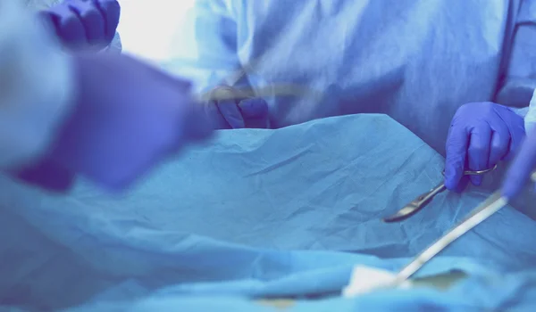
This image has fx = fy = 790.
Input: How far is the surgical forceps located at (426, 199) from where the picture was taken?
Output: 89 cm
Input: What's the depth of point (420, 111) in this frame?
Output: 109 cm
Input: So how much further back is point (262, 80) than point (148, 265), then?
Output: 40 cm
